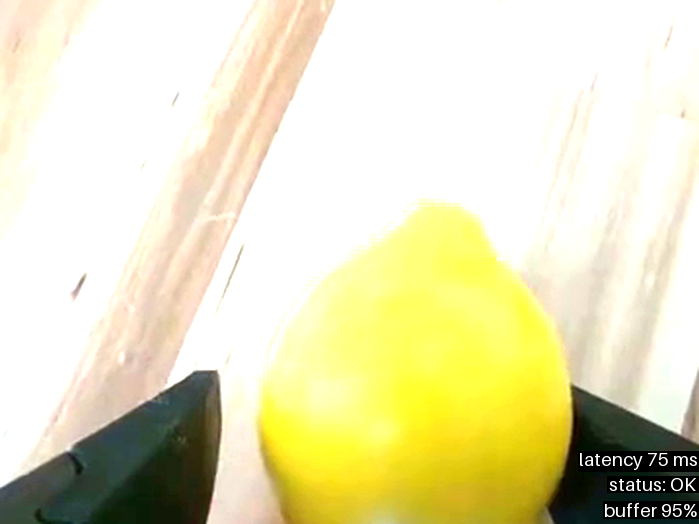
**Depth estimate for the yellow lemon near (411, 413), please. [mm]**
75 mm

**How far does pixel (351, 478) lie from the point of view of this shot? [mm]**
76 mm

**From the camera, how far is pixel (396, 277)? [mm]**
84 mm

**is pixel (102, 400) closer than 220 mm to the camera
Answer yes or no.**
Yes

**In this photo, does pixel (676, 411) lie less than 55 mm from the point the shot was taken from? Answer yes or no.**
No

